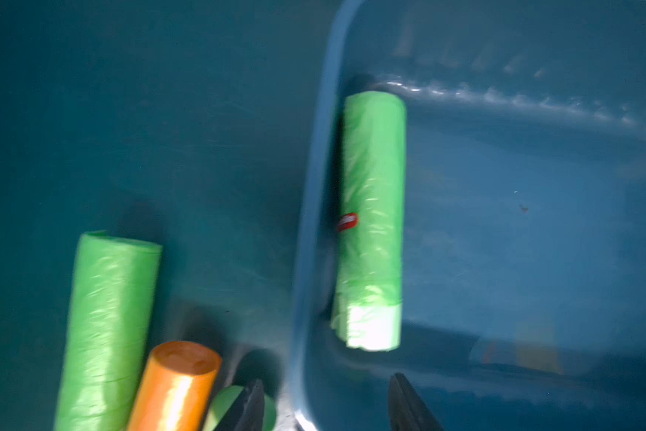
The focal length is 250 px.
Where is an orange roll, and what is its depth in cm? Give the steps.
Position in the image: (183, 364)
Opposite edges: (139, 388), (204, 409)
Span in pixels = √((204 − 139)² + (409 − 388)²) = 68 px
Real span ≈ 4.2 cm
Distance from the camera = focal length × real span / span in pixels = 250 × 4.2 / 68 = 15.4 cm
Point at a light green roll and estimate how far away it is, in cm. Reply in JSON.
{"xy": [220, 400], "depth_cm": 17.4}
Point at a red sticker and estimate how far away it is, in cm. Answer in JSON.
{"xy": [349, 220], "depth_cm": 15.4}
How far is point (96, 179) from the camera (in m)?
0.191
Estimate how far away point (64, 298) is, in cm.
19.1
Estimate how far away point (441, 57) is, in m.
0.165
